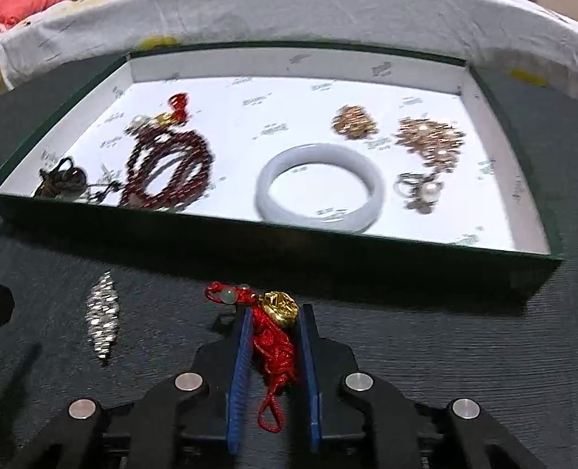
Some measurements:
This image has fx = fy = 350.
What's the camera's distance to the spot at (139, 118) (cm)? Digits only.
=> 24.3
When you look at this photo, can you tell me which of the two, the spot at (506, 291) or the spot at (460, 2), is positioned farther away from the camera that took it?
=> spot at (460, 2)
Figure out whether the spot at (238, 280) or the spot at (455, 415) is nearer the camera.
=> spot at (455, 415)
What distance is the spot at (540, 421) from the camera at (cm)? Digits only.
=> 10.2
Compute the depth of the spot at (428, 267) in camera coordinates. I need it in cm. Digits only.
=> 13.0
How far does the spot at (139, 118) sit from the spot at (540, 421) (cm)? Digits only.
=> 31.5
